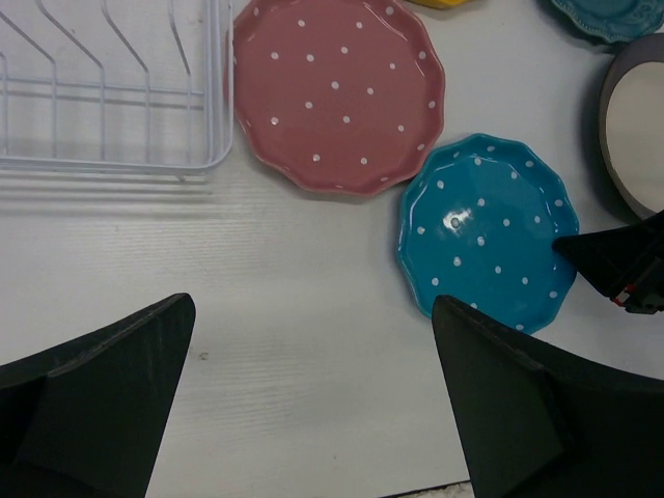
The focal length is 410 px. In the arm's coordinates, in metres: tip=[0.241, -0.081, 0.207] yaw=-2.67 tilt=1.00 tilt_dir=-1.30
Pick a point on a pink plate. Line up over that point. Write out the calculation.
Pink plate: pixel (334, 93)
Spot straight below the gripper: (253, 295)
Gap right in the image ~ 0.064 m
Gap up in the image ~ 0.175 m
Image right, in the arm's axes = (cos(yaw), sin(yaw)) = (cos(-2.67), sin(-2.67)) = (-0.891, -0.454)
Image up, in the arm's axes = (-sin(yaw), cos(yaw)) = (0.454, -0.891)
Move = gap right * image right + gap up * image up = 0.064 * (-0.891, -0.454) + 0.175 * (0.454, -0.891) = (0.022, -0.185) m
New position = tip + move = (0.241, -0.081) + (0.022, -0.185) = (0.263, -0.266) m
Distance to move = sqrt(0.022**2 + (-0.185)**2) = 0.186 m
Lined up to begin with (within 0.02 m)? 0.186 >= 0.02, so no
